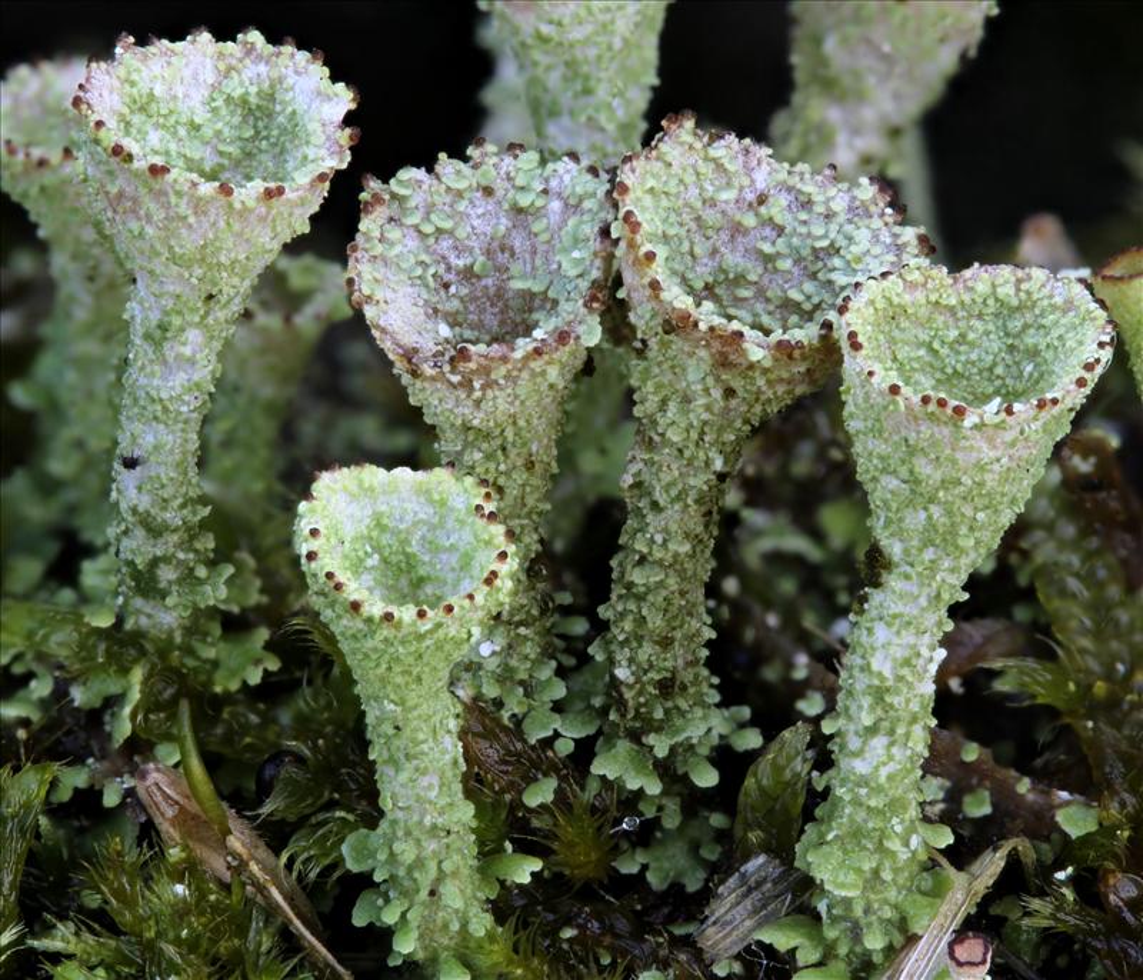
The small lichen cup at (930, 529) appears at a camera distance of 5cm.
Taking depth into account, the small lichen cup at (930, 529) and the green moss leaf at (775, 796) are 1cm apart.
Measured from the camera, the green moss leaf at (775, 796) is 6cm away.
